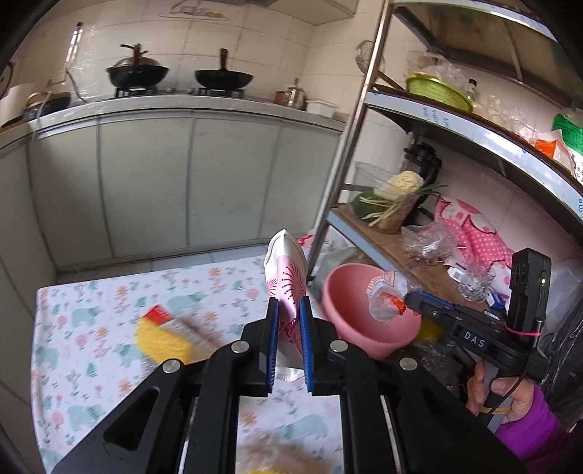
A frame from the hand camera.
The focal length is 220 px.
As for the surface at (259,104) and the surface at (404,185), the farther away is the surface at (259,104).
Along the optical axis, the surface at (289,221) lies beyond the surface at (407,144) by 19.9 in.
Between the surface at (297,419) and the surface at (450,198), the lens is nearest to the surface at (297,419).
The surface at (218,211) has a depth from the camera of 40.7 in.
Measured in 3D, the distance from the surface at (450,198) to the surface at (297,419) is 31.8 in.
